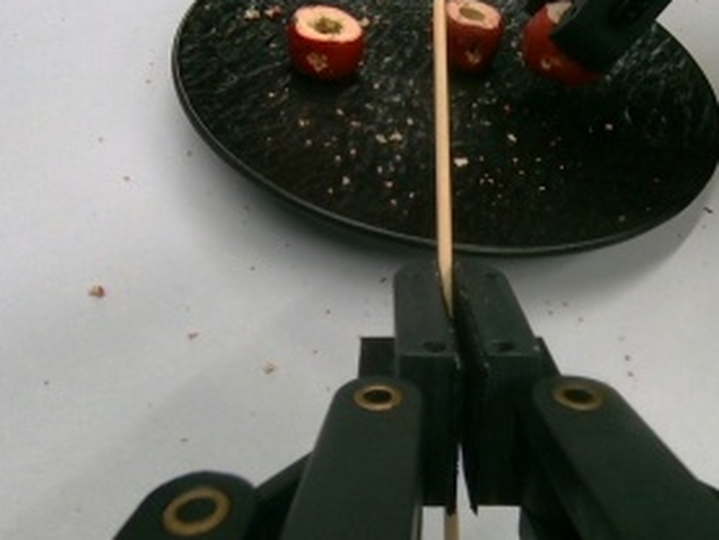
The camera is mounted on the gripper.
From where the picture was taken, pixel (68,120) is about 0.212 m away.
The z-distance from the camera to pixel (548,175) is 0.193 m.
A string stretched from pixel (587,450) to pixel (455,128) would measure 0.168 m.
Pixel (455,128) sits 0.211 m from the camera.
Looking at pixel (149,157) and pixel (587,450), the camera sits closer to pixel (587,450).
